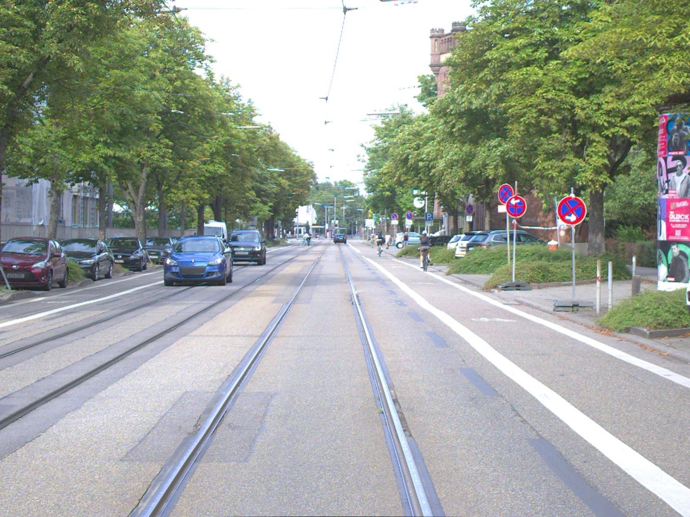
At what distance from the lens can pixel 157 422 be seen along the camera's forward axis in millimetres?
11658

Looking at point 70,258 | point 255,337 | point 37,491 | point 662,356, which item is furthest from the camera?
point 70,258

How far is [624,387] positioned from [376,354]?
13.6 ft

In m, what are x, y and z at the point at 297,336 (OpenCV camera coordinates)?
(-0.70, 1.14, 21.88)

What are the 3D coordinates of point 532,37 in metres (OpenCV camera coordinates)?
(5.50, -6.44, 43.36)

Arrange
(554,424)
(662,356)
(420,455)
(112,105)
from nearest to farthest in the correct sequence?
(420,455) → (554,424) → (662,356) → (112,105)

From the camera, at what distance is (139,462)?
32.0 ft

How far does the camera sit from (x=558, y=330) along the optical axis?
24.3 m

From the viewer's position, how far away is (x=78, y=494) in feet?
28.0

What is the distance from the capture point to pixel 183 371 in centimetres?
1604

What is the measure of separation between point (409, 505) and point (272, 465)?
5.00 feet

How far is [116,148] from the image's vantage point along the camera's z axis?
55089 mm

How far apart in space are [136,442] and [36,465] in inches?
47.2

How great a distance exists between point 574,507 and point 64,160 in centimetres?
3923

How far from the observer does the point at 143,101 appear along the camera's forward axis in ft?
159

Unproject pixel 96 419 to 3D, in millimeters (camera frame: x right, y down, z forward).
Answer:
(-1991, 1283, 11824)

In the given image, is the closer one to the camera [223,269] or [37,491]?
[37,491]

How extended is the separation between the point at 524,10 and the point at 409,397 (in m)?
32.7

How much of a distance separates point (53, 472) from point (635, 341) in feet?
47.3

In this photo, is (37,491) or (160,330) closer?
(37,491)

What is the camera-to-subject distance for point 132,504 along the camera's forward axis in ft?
27.0

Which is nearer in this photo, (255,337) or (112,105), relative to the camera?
(255,337)

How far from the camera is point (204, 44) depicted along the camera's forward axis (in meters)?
66.0
